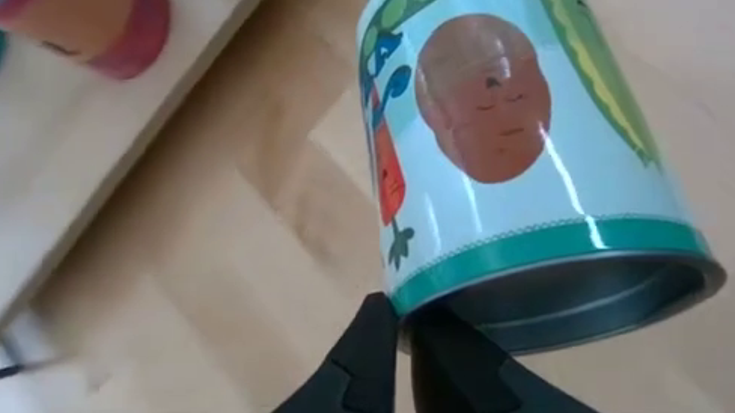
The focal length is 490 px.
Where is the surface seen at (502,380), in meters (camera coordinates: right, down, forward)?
(0.018, 0.023, 0.065)

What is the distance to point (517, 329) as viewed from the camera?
118mm

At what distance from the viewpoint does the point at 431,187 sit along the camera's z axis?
3.70 inches

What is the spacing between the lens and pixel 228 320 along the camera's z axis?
0.29 metres

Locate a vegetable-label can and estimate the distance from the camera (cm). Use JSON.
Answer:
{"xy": [523, 127], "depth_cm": 9.0}

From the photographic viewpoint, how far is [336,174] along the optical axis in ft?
0.92

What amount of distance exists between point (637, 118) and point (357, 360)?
75 millimetres

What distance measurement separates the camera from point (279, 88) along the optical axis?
11.87 inches

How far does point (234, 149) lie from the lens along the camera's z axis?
30.7 cm

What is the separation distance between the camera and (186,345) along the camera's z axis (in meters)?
0.30

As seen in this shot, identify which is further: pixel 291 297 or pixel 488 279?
pixel 291 297

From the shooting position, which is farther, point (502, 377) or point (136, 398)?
point (136, 398)

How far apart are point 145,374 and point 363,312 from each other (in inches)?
10.89

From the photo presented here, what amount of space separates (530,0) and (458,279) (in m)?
0.06

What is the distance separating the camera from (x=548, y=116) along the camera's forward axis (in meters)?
0.09

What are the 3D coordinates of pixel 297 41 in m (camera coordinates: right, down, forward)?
(-0.043, -0.100, 0.301)

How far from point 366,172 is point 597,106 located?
0.19m

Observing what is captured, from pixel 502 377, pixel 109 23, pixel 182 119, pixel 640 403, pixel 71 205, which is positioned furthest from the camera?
pixel 182 119
